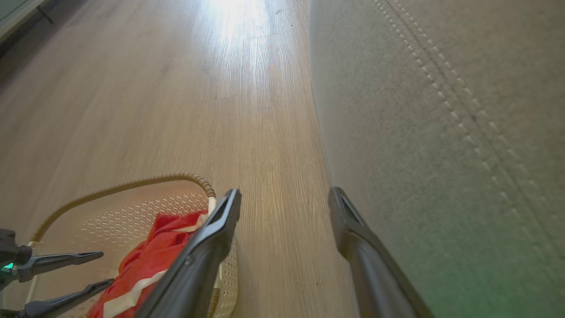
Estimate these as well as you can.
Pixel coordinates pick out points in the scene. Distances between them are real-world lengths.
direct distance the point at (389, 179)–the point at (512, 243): 6.3 centimetres
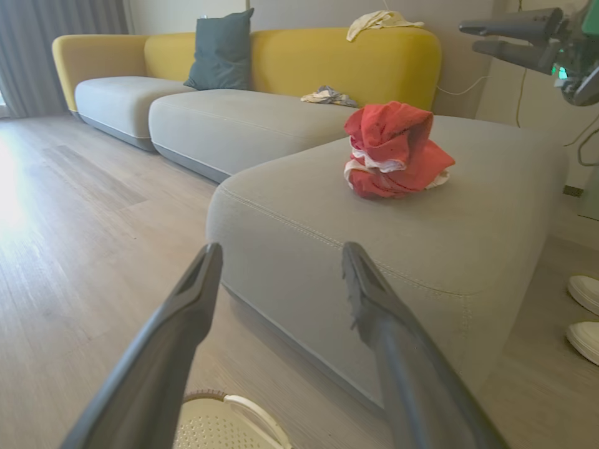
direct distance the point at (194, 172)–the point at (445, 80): 124.1 centimetres
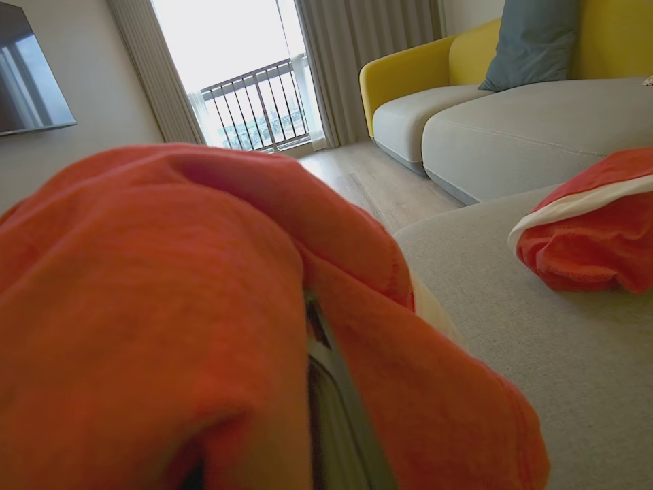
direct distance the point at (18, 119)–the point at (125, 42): 181.3 centimetres
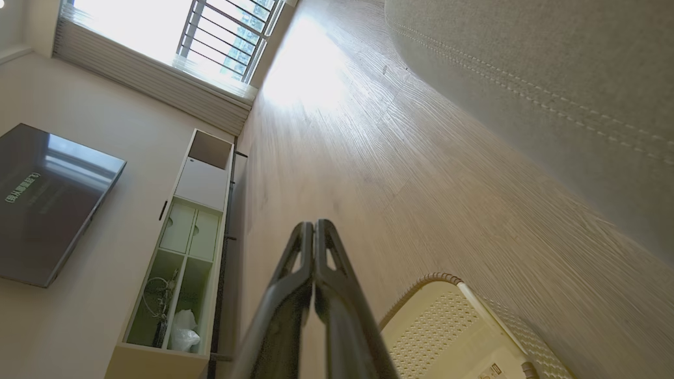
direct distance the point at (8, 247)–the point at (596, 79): 207.7 centimetres
